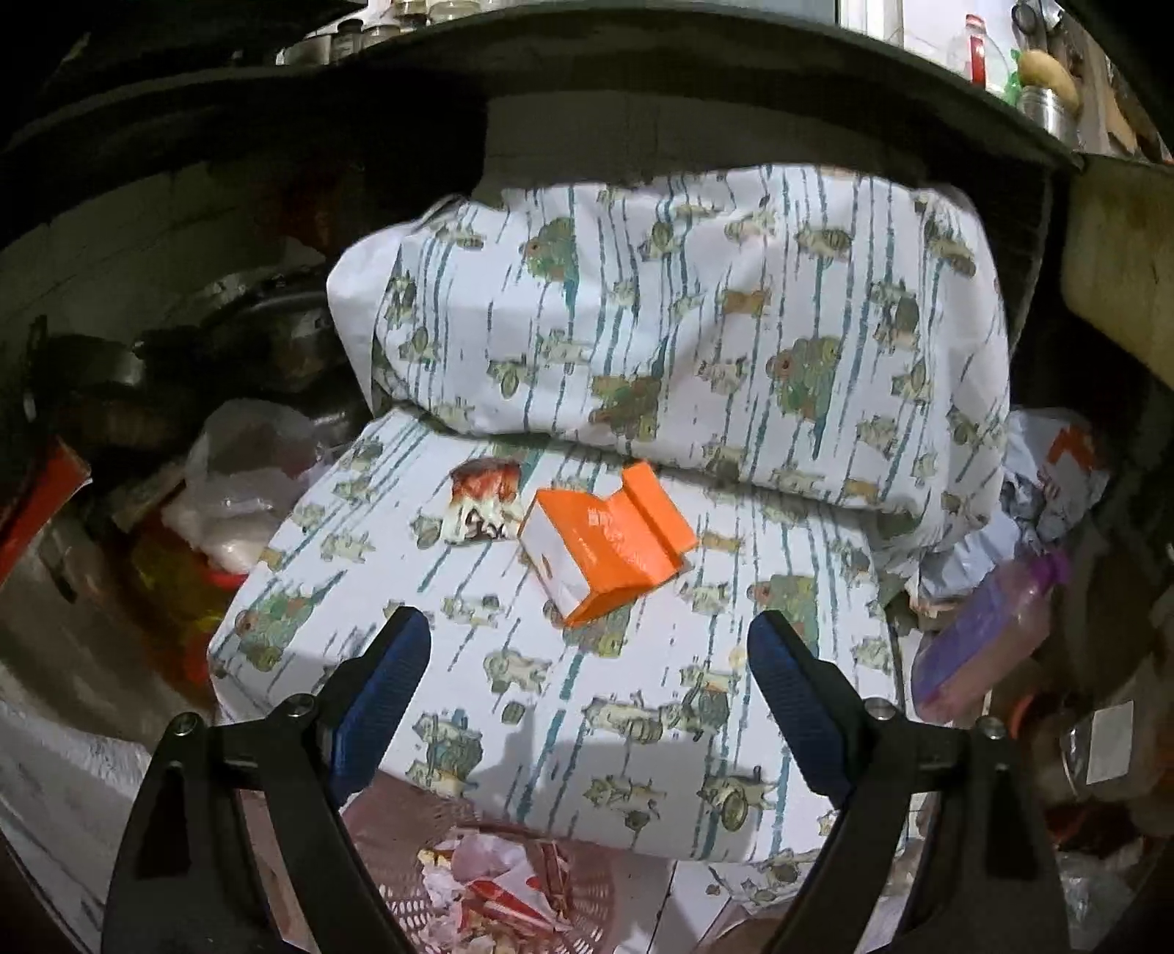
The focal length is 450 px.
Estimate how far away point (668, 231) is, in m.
0.354
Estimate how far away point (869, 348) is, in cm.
30.5
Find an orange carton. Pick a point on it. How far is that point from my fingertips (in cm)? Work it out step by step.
Where the fingertips would meet: at (588, 614), depth: about 12.9 cm
Orange carton: at (596, 555), depth: about 30.6 cm
Forward = object depth - fingertip depth = 30.6 - 12.9 = 17.7 cm
Right of the fingertips: about 0.7 cm
Down from the fingertips: about 0.8 cm
Total distance = sqrt(forward^2 + right^2 + down^2) = sqrt(17.7^2 + 0.7^2 + 0.8^2) = 17.7 cm
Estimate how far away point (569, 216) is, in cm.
39.4
